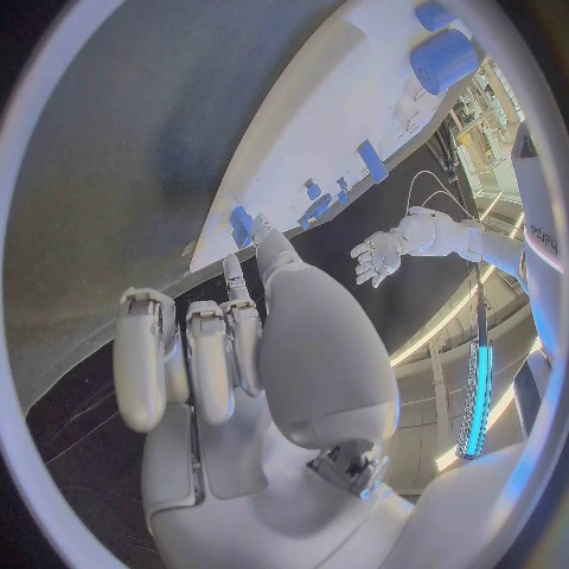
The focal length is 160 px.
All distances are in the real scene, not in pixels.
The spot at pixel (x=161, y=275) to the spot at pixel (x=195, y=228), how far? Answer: 65 millimetres
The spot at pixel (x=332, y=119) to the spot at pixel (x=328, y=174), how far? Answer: 89 millimetres
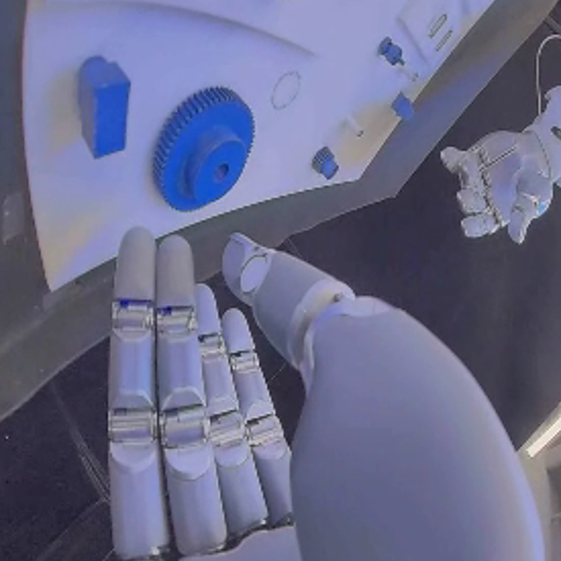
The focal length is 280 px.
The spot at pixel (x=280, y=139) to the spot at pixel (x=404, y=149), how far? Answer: 376 millimetres
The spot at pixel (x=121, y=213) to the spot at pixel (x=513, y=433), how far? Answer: 1420 millimetres
